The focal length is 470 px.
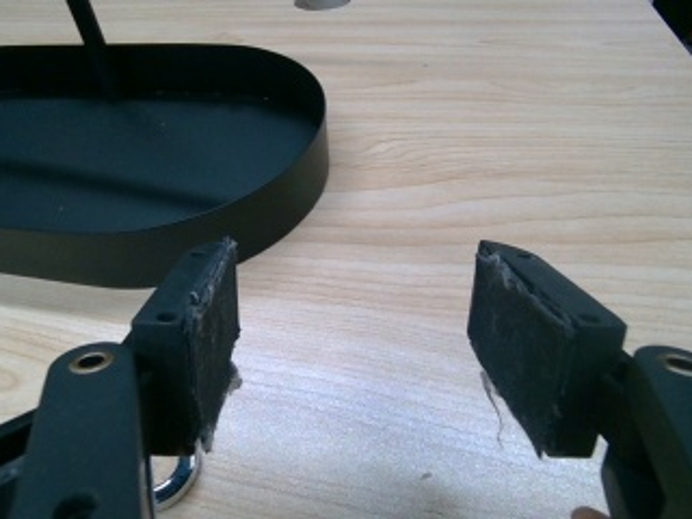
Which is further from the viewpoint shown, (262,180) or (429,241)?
(262,180)

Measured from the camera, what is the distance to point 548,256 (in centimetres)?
18.2

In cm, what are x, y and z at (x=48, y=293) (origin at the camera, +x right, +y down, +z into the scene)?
(-11.7, 1.3, 17.7)

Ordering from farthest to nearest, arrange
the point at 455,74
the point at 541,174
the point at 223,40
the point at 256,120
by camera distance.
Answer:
the point at 223,40 > the point at 455,74 > the point at 256,120 > the point at 541,174

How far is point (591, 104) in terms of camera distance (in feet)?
0.848

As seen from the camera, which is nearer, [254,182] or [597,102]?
[254,182]

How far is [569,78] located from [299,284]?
21.4 cm

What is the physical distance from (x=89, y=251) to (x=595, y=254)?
187 mm

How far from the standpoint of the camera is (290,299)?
17.1cm

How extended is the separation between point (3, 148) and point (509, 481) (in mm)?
294

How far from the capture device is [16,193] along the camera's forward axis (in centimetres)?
22.1

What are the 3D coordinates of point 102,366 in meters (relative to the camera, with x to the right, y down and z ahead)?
(-0.034, 0.015, 0.064)

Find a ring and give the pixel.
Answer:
(176,481)

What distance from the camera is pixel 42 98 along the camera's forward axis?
0.949 ft

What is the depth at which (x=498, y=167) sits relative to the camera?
222mm

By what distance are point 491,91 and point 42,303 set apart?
0.823 feet

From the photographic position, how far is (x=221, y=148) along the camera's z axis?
24.0cm

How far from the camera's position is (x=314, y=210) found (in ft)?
0.675
